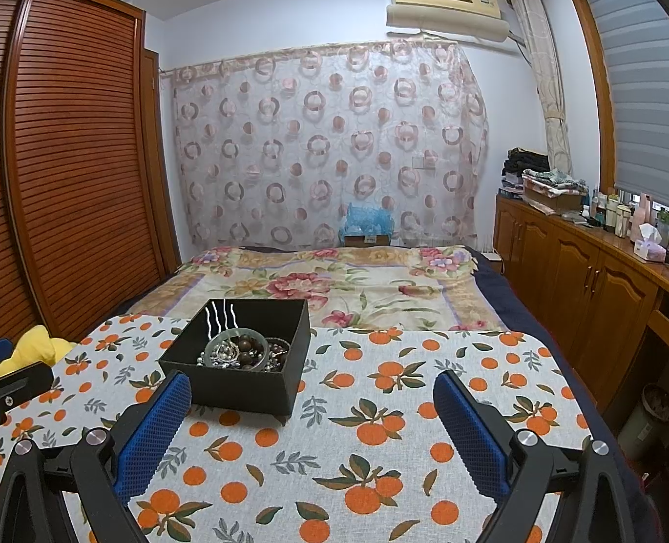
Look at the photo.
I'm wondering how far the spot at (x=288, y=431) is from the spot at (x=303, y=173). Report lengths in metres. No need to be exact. I'd say 2.00 m.
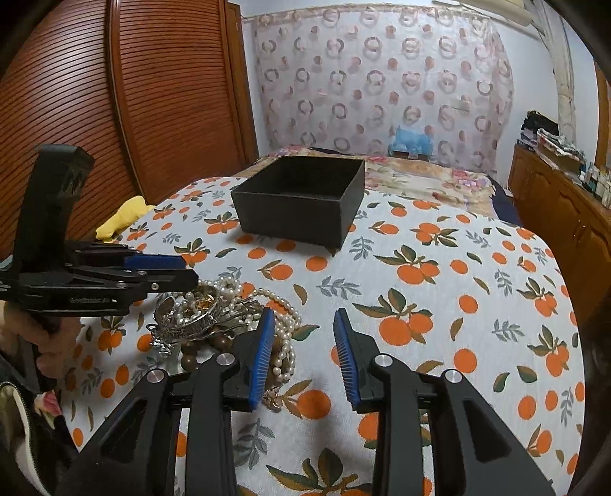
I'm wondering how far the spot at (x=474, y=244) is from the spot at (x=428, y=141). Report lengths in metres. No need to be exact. I'd say 1.87 m.
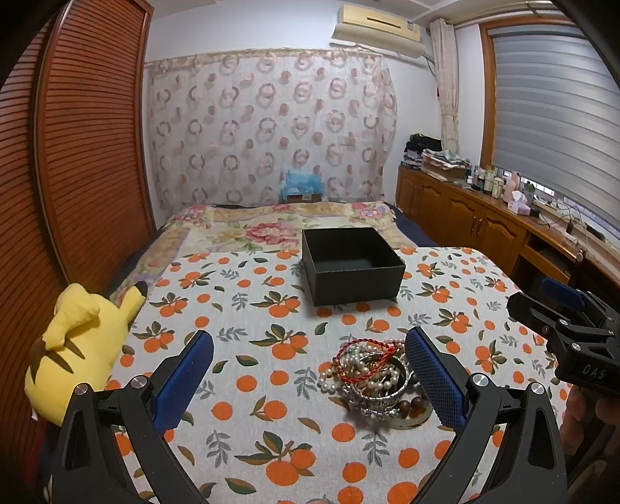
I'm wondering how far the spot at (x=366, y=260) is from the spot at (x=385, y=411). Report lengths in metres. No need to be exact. I'd say 0.28 m.
